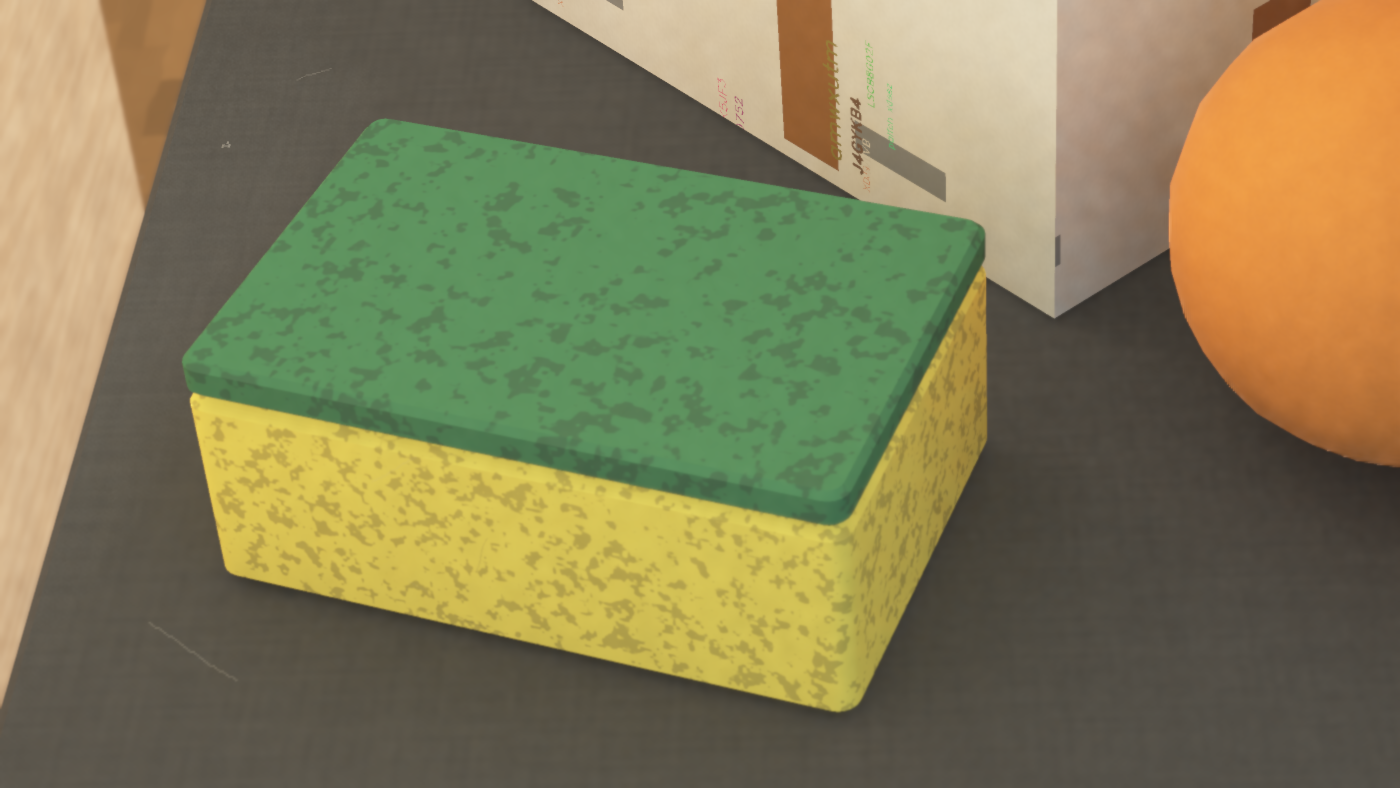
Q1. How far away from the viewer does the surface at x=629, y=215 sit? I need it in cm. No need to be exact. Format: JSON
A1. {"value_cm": 45}

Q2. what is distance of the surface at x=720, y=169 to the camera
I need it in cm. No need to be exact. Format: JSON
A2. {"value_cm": 53}

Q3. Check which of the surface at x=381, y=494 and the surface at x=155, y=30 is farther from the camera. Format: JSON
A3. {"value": "surface at x=155, y=30"}

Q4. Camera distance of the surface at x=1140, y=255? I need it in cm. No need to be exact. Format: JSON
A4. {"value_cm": 50}

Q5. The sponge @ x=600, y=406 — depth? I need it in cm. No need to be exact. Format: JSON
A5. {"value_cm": 42}

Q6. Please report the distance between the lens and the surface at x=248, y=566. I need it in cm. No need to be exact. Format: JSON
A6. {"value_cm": 45}

